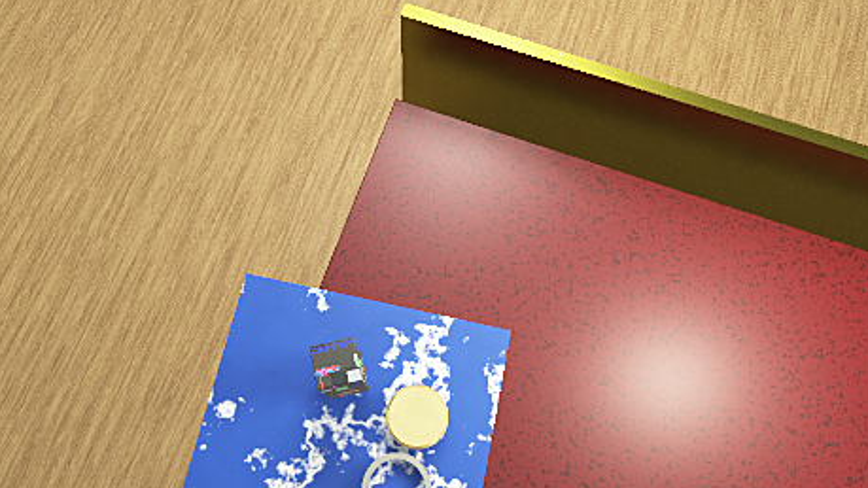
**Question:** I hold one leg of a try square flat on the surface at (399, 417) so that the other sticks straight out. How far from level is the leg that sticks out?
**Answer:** approx. 89 degrees

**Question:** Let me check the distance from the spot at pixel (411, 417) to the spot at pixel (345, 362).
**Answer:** approx. 16 cm

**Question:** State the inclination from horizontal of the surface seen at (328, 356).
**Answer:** approx. 0 degrees

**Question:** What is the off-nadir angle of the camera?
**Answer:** approx. 17 degrees

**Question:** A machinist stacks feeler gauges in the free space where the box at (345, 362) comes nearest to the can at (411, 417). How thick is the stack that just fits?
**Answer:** approx. 3 cm

